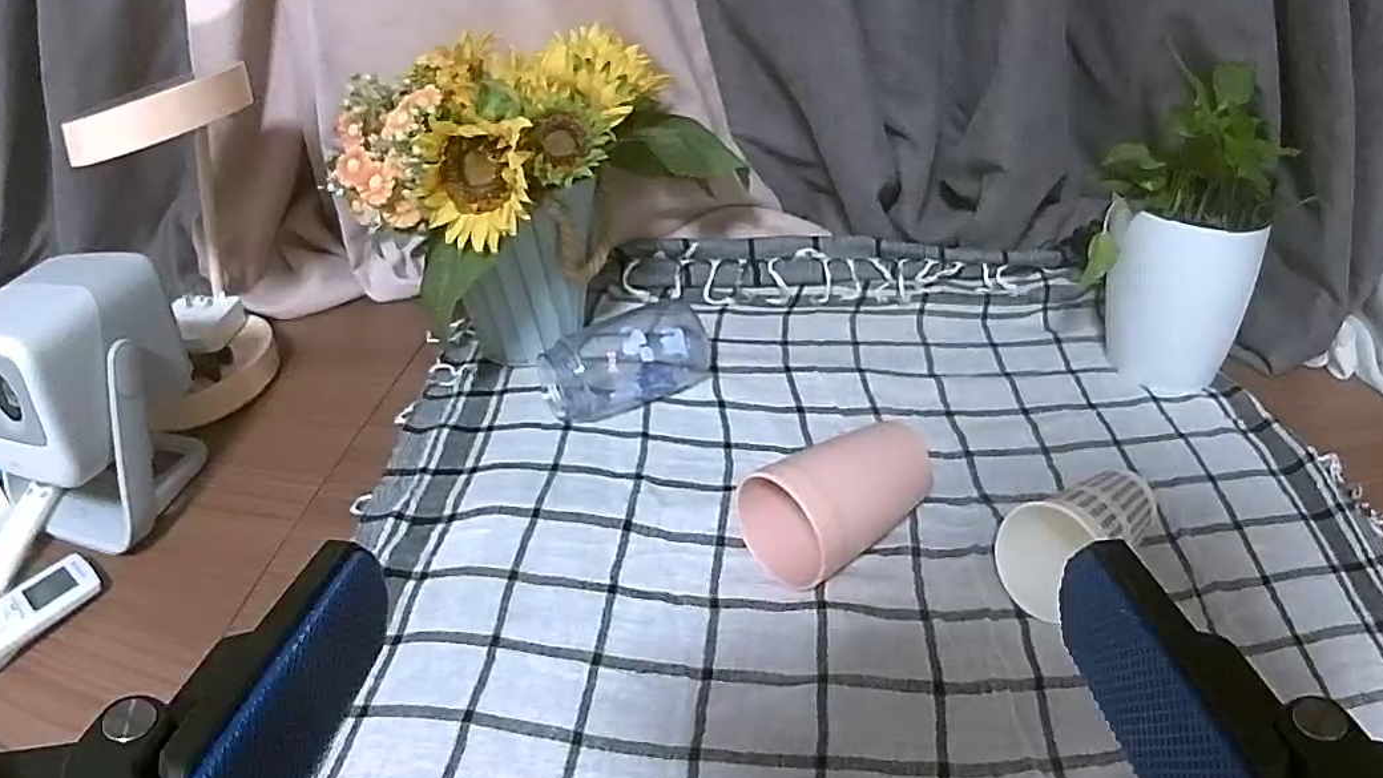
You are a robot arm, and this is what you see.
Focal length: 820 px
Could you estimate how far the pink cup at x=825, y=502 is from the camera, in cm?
43.2

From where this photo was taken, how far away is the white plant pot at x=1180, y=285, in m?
0.570

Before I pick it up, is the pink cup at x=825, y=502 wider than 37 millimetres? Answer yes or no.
Yes

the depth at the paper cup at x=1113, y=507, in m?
0.416

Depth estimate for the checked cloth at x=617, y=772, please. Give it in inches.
13.6

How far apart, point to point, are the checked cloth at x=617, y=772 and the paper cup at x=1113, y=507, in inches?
11.8

